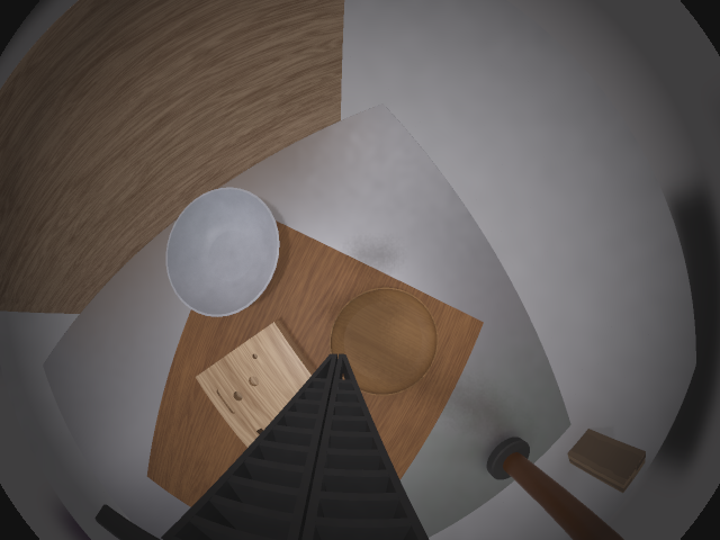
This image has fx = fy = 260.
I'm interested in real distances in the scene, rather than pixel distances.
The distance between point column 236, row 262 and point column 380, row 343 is 0.242 metres.
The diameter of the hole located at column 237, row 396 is 0.014 metres.
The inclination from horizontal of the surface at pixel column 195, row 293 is 53 degrees.
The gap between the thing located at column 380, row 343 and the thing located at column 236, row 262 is 0.099 metres.
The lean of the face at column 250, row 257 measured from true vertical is 88 degrees.
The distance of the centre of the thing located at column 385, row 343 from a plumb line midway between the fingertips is 0.068 metres.
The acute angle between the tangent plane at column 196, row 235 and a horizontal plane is 44 degrees.
